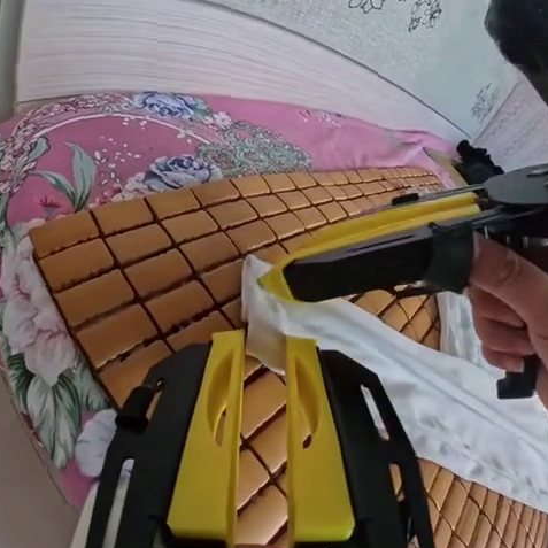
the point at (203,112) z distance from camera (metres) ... 0.439
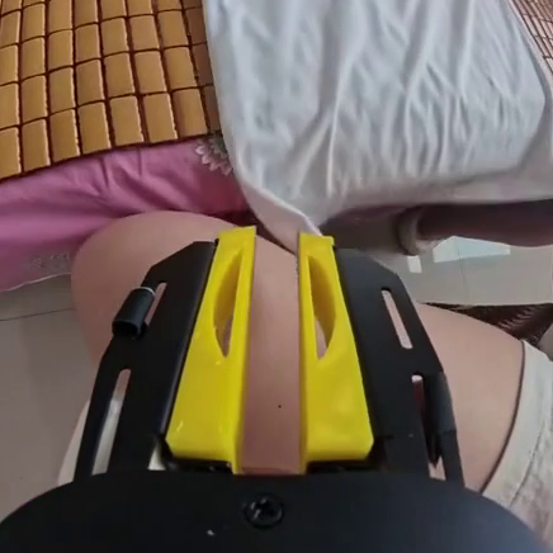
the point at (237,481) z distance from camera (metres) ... 0.055
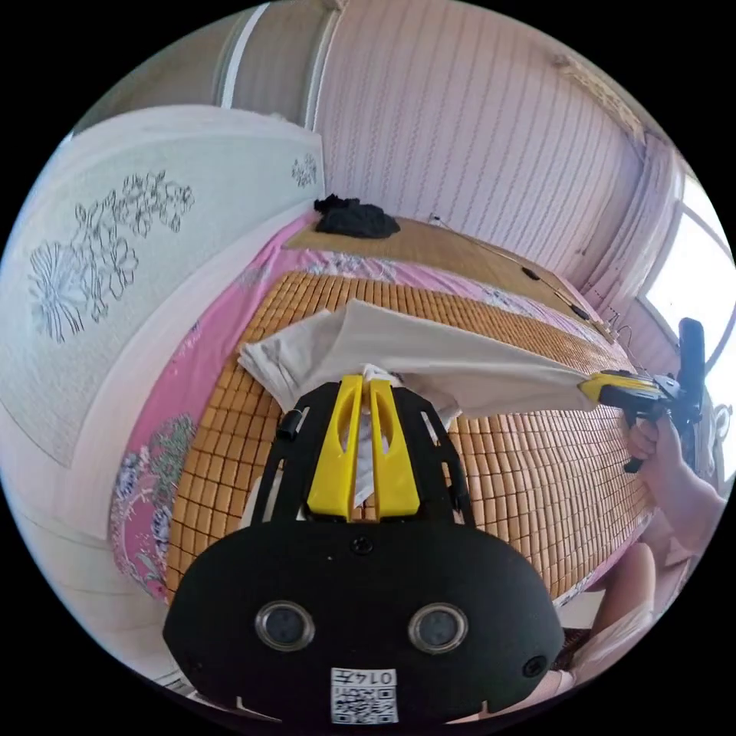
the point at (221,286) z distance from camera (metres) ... 0.615
